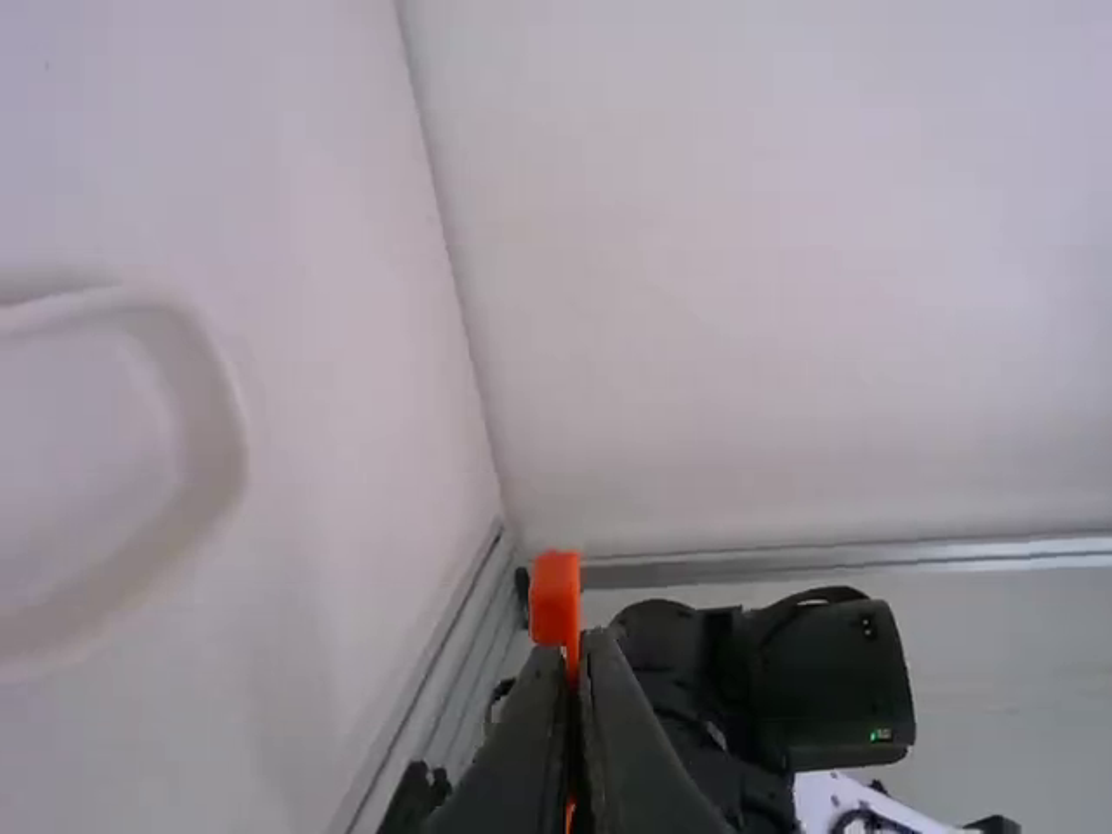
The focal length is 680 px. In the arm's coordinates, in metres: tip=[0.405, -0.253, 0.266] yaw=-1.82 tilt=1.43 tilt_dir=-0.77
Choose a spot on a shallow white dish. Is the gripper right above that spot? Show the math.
Shallow white dish: at (122, 424)
Going straight down, the gripper lands: left of the picture
Offset right in the picture ≈ 0.133 m
Offset up in the picture ≈ 0.174 m
Picture right, in the arm's axes = (cos(yaw), sin(yaw)) = (cos(-1.82), sin(-1.82)) = (-0.247, -0.969)
Picture up, in the arm's axes = (-sin(yaw), cos(yaw)) = (0.969, -0.247)
Move = offset right * picture right + offset up * picture up = 0.133 * (-0.247, -0.969) + 0.174 * (0.969, -0.247) = (0.136, -0.172) m
Target = tip + move = (0.405, -0.253) + (0.136, -0.172) = (0.541, -0.425) m
Length of the move = sqrt(0.136^2 + (-0.172)^2) = 0.219 m
Lined up (within 0.02 m)? 0.219 >= 0.02, so no
